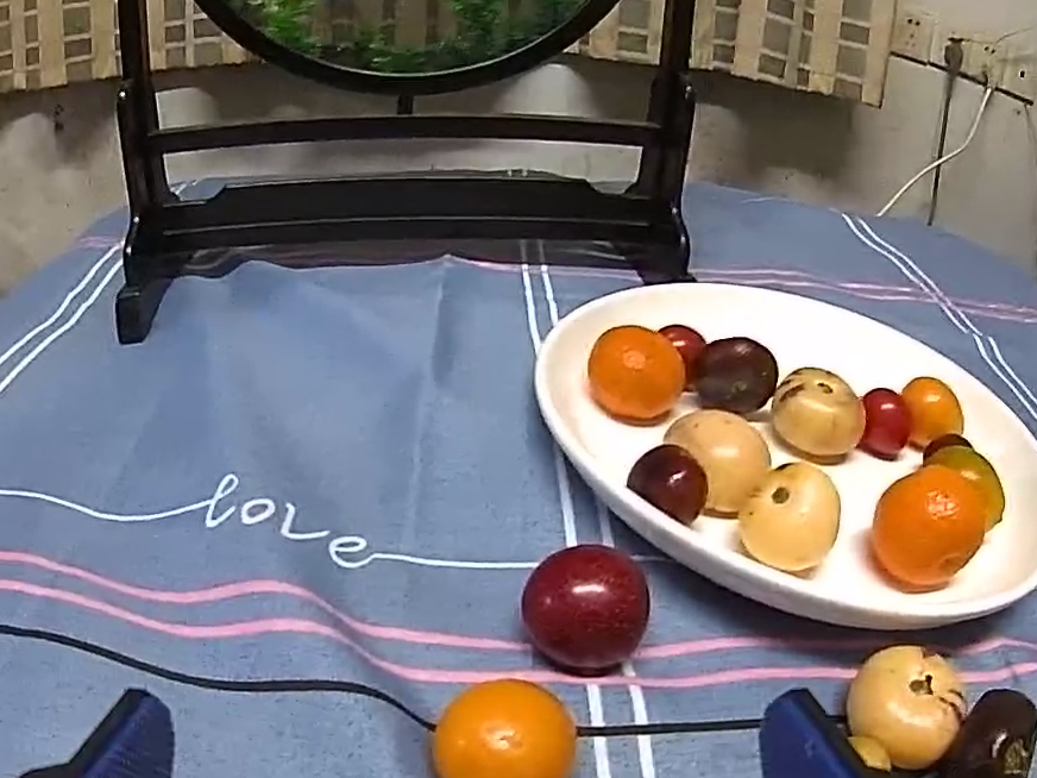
Question: To push the dark purple fruit at (672,478) toward the round orange fruit at (507,736), should I put my hand on the left or right side of the dark purple fruit at (672,478), as seen from the camera?
Answer: right

Question: Moving the center of a region of interest from the round orange fruit at (507,736) over to the dark purple fruit at (672,478), is the horizontal move to the left or right?
Answer: right

